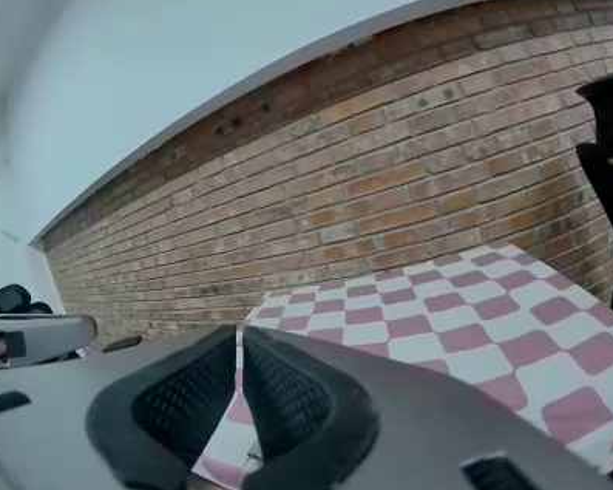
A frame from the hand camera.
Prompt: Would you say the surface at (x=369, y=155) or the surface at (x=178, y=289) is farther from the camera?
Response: The surface at (x=178, y=289).

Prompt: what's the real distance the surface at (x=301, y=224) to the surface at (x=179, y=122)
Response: 54.4 cm.

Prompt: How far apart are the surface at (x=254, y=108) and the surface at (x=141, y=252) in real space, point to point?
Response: 88.5 cm.

